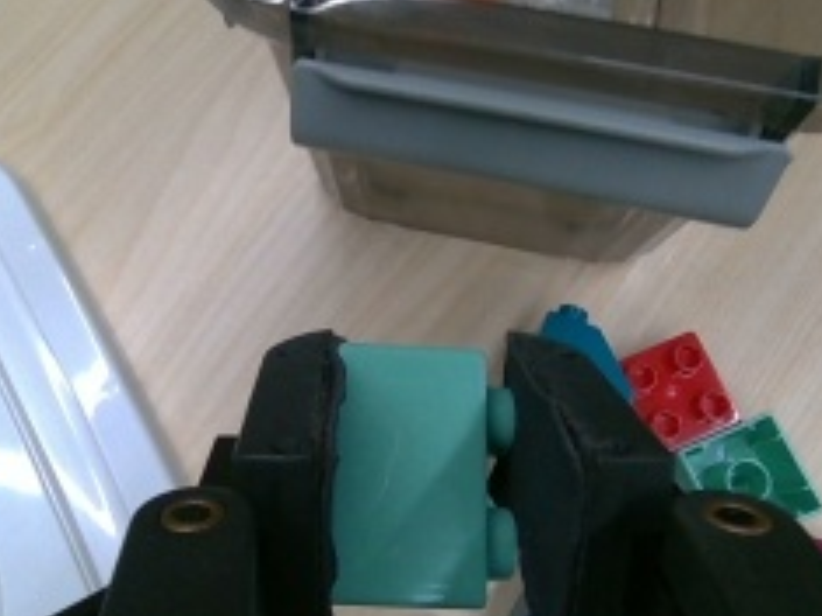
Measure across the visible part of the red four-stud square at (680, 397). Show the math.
Real size ≈ 3.0 cm
Edge pixels: (656, 348), (701, 439)
Size in pixels = √((701 - 656)² + (439 - 348)²) = 102 px
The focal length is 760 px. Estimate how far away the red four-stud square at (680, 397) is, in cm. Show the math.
Depth = focal length × real size / size in pixels = 760 × 3.0 / 102 = 22.4 cm
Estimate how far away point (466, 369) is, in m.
0.097
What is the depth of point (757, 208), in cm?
14.0
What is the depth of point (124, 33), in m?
0.298
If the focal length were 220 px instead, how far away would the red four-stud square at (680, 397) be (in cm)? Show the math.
Depth = focal length × real size / size in pixels = 220 × 3.0 / 102 = 6.5 cm
